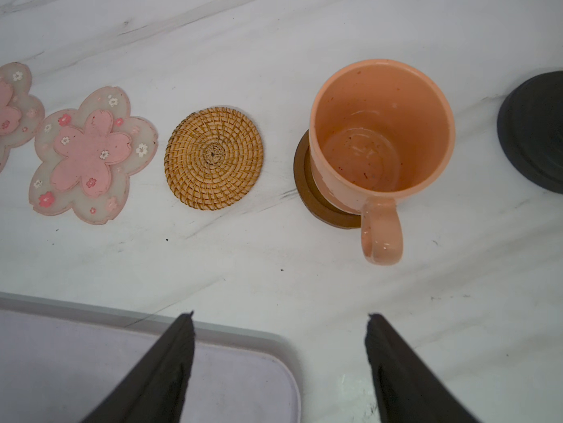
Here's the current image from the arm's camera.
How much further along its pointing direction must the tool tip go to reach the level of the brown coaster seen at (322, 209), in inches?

About 6.0 inches

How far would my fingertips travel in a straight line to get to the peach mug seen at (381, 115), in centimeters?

About 19.0 centimeters

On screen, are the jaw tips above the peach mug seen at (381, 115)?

No

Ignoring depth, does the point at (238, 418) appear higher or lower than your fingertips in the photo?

Lower

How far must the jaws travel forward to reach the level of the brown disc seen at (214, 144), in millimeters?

About 212 millimeters

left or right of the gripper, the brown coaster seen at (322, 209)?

Right

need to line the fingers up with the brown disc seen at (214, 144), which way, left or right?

Left

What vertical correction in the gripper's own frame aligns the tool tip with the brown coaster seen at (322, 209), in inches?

1.9 inches down

